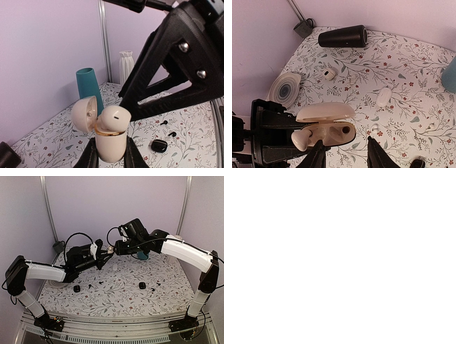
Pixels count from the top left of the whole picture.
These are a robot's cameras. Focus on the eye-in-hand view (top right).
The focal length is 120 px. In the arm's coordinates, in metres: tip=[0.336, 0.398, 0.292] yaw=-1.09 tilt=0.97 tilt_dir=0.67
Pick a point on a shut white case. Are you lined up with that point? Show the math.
Shut white case: pixel (383, 96)
Going straight down, the gripper lands at: (348, 144)
Gap right in the image ≈ 0.056 m
Gap up in the image ≈ 0.138 m
Image right, in the arm's axes = (cos(yaw), sin(yaw)) = (cos(-1.09), sin(-1.09)) = (0.462, -0.887)
Image up, in the arm's axes = (-sin(yaw), cos(yaw)) = (0.887, 0.462)
Move = gap right × image right + gap up × image up = 0.056 × (0.462, -0.887) + 0.138 × (0.887, 0.462) = (0.148, 0.014) m
Target = tip + move = (0.336, 0.398) + (0.148, 0.014) = (0.484, 0.412) m
Distance to move = √(0.148² + 0.014²) = 0.149 m
Lined up (within 0.02 m)? 0.149 ≥ 0.02, so no
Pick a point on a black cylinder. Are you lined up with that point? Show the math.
Black cylinder: pixel (342, 36)
Going straight down, the gripper lands at: (348, 144)
Gap right in the image ≈ -0.056 m
Gap up in the image ≈ 0.392 m
Image right, in the arm's axes = (cos(yaw), sin(yaw)) = (cos(-1.09), sin(-1.09)) = (0.462, -0.887)
Image up, in the arm's axes = (-sin(yaw), cos(yaw)) = (0.887, 0.462)
Move = gap right × image right + gap up × image up = -0.056 × (0.462, -0.887) + 0.392 × (0.887, 0.462) = (0.322, 0.231) m
Target = tip + move = (0.336, 0.398) + (0.322, 0.231) = (0.658, 0.629) m
Distance to move = √(0.322² + 0.231²) = 0.396 m
Lined up (within 0.02 m)? 0.396 ≥ 0.02, so no
